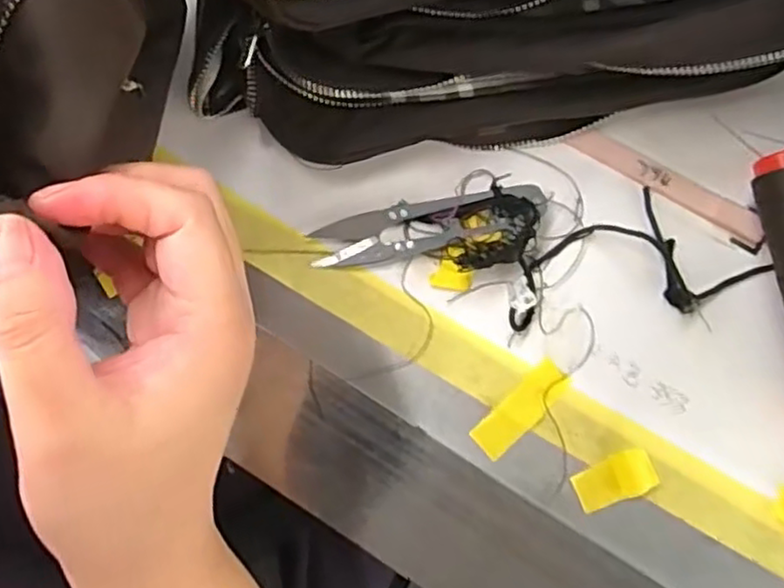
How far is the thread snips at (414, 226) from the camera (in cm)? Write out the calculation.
Endpoints: (321, 259), (542, 217)
Physical size ~ 9.9 cm
Apparent size = sqrt((542 - 321)**2 + (259 - 217)**2) = 225 px
Focal length ~ 700 px
Depth = focal length * physical size / apparent size = 700 * 9.9 / 225 = 30.8 cm
